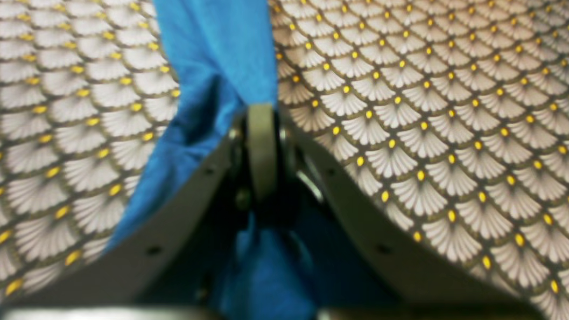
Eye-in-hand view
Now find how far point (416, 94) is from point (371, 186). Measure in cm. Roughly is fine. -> 9
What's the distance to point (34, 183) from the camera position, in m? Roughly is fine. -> 0.17
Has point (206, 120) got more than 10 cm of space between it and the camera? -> yep
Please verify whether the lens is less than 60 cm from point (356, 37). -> yep
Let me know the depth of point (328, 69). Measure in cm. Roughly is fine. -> 23
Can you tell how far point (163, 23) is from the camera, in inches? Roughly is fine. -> 10
